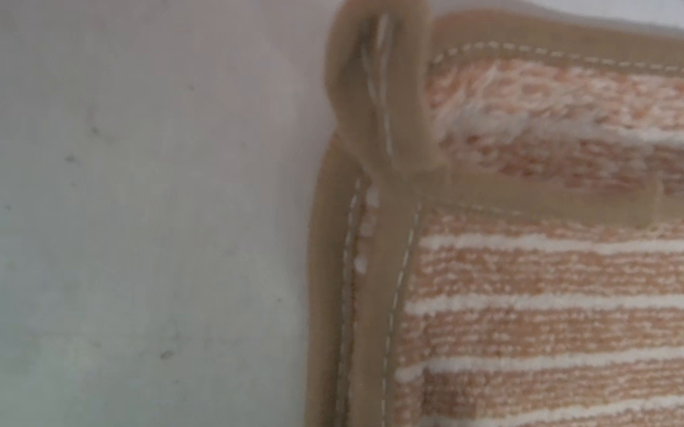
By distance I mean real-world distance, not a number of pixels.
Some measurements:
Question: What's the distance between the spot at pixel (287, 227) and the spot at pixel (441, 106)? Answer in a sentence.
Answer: The distance of the spot at pixel (287, 227) from the spot at pixel (441, 106) is about 3.4 cm.

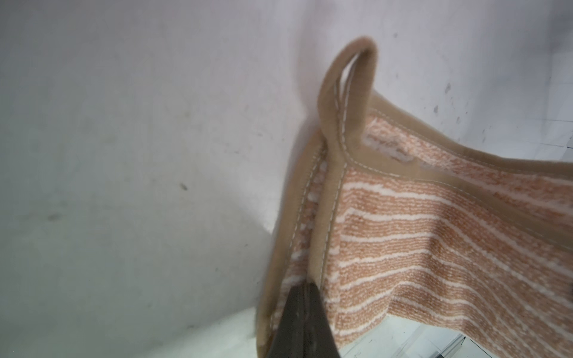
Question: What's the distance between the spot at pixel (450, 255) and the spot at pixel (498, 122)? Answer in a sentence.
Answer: The distance of the spot at pixel (450, 255) from the spot at pixel (498, 122) is about 13.0 cm.

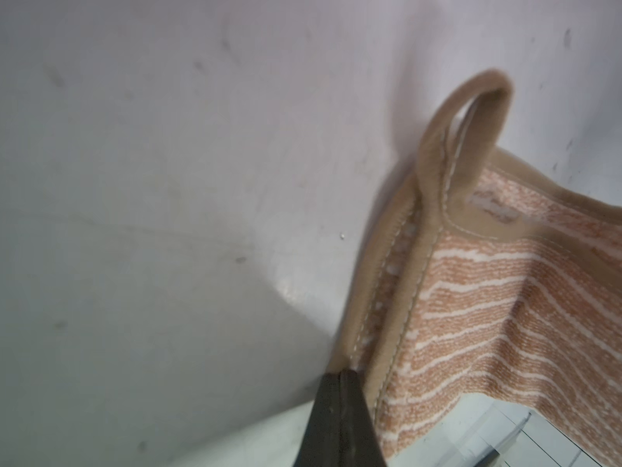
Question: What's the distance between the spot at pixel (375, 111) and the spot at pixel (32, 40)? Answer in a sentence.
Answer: The distance of the spot at pixel (375, 111) from the spot at pixel (32, 40) is about 5.7 cm.

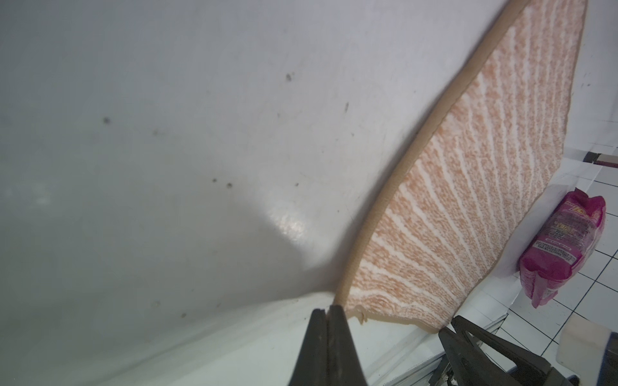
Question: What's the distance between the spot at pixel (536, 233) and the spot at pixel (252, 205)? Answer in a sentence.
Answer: The distance of the spot at pixel (536, 233) from the spot at pixel (252, 205) is about 48.3 cm.

